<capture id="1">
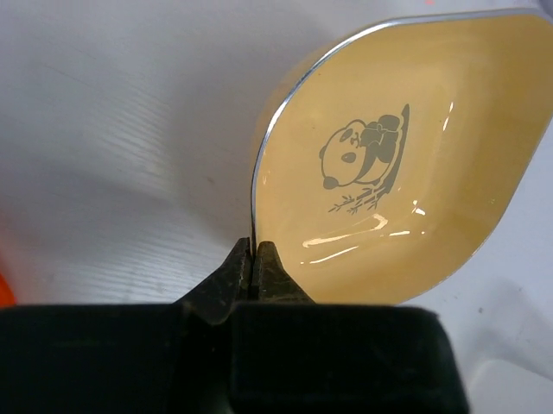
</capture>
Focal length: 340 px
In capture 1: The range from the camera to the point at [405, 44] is 14 centimetres.
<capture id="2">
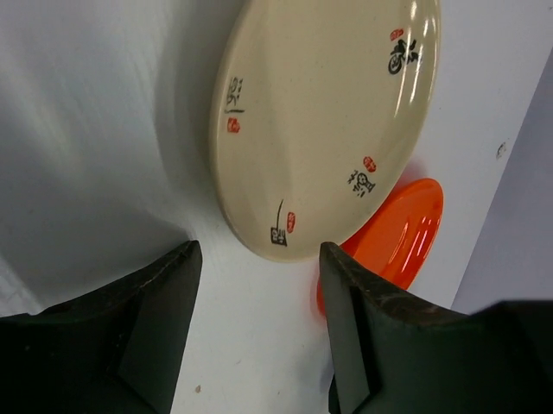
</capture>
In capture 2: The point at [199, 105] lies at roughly 13 centimetres from the camera.
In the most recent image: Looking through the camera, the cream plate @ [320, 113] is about 16 centimetres away.
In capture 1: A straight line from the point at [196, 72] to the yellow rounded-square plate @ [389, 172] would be 11 centimetres long.
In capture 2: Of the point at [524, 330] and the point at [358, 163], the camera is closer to the point at [524, 330].
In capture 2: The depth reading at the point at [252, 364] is 23 centimetres.
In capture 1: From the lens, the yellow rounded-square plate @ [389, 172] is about 18 centimetres away.
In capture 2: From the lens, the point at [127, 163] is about 12 centimetres away.
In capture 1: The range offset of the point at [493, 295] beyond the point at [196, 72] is 19 centimetres.
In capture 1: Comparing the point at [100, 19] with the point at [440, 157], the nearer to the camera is the point at [100, 19].
